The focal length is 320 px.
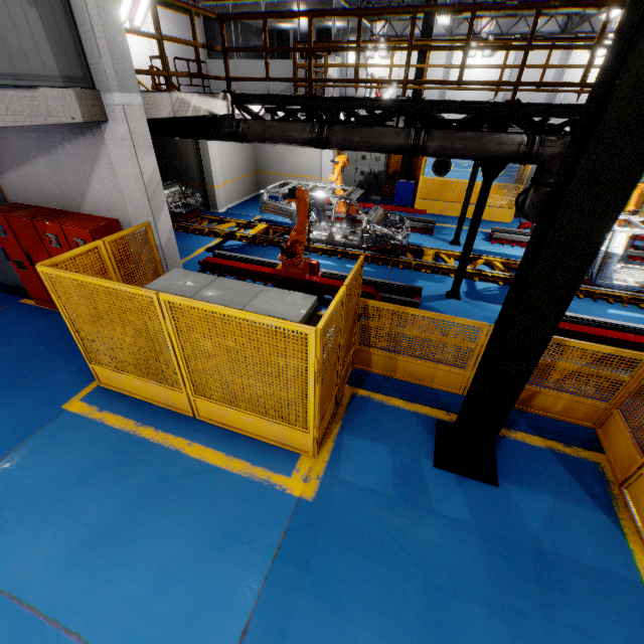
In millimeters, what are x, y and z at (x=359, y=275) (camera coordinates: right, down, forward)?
(577, -715, 4922)

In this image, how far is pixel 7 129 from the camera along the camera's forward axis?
5.82 metres

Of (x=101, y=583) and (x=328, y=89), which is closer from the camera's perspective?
(x=101, y=583)

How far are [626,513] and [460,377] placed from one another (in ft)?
8.24

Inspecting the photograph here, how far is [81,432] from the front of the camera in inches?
189

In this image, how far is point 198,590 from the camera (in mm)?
3318

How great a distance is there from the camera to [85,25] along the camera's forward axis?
4355mm

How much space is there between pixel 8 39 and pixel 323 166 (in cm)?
1201

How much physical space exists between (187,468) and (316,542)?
77.6 inches

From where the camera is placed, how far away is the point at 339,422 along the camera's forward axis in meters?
5.07

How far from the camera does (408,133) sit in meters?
6.34

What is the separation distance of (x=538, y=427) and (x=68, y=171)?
9203mm

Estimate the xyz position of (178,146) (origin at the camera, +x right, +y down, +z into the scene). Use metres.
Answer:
(-5.70, -6.98, 12.80)

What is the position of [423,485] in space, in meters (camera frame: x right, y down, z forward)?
(1.34, 2.17, 4.28)

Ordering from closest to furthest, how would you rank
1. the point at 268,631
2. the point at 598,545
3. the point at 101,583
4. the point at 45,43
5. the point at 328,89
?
the point at 268,631 < the point at 101,583 < the point at 598,545 < the point at 45,43 < the point at 328,89

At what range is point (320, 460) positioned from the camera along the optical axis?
4535 mm

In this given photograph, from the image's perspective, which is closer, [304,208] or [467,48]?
[467,48]

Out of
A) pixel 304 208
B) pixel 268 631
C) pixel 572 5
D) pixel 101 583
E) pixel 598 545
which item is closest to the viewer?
pixel 268 631

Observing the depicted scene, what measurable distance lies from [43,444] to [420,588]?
5.28 m

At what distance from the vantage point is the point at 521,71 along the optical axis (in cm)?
569

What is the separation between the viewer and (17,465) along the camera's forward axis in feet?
14.3

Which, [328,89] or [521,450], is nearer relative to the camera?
[521,450]

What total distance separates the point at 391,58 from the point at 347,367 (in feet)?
30.3
